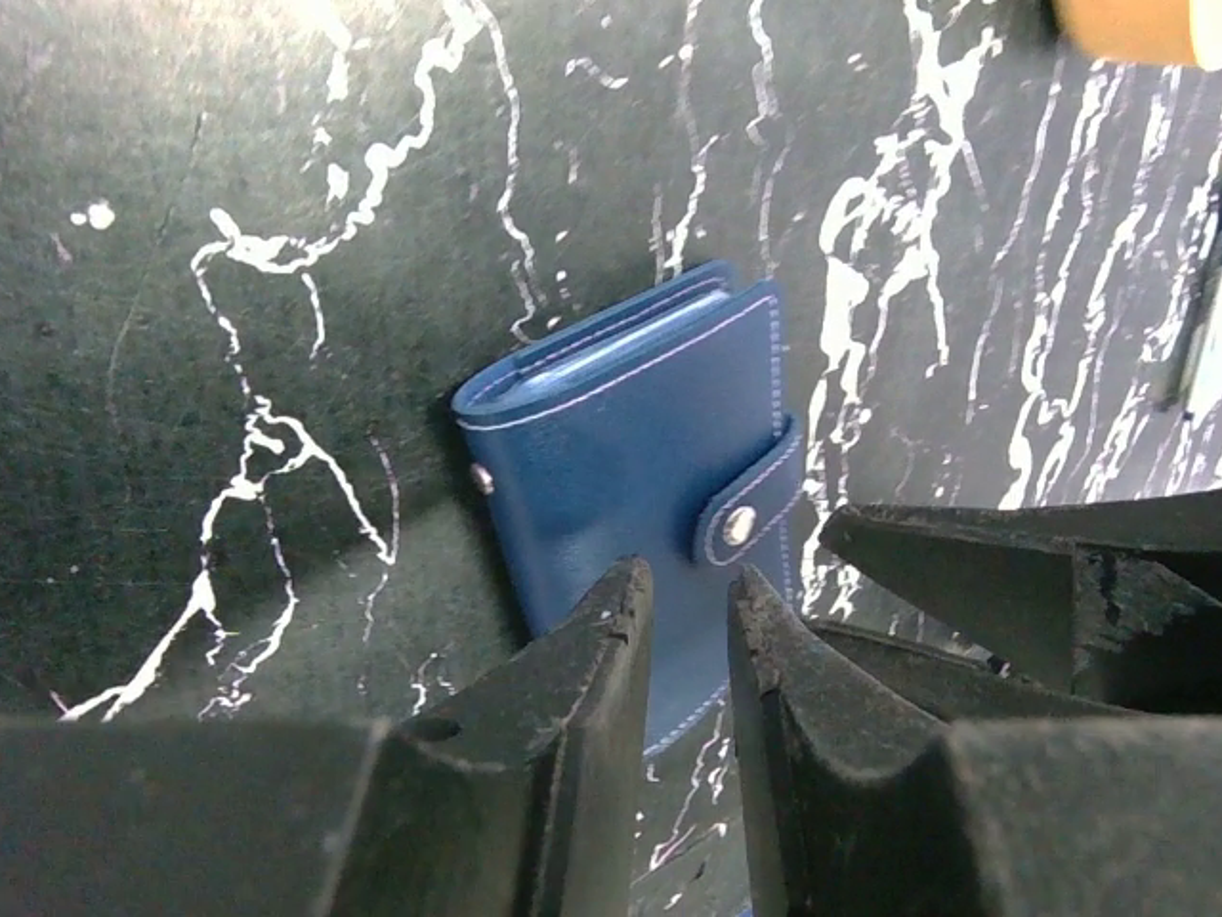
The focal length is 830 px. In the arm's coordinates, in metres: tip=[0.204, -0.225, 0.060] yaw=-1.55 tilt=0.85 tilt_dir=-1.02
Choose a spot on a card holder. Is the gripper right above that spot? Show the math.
Card holder: pixel (631, 428)
Spot straight below the gripper: (598, 513)
Gap right in the image ≈ 0.008 m
Gap up in the image ≈ 0.017 m
Image right, in the arm's axes = (cos(yaw), sin(yaw)) = (cos(-1.55), sin(-1.55)) = (0.021, -1.000)
Image up, in the arm's axes = (-sin(yaw), cos(yaw)) = (1.000, 0.021)
Move = gap right * image right + gap up * image up = 0.008 * (0.021, -1.000) + 0.017 * (1.000, 0.021) = (0.017, -0.008) m
Target = tip + move = (0.204, -0.225) + (0.017, -0.008) = (0.221, -0.233) m
Distance to move = sqrt(0.017^2 + (-0.008)^2) = 0.019 m
Lined up (within 0.02 m)? 0.019 < 0.02, so yes
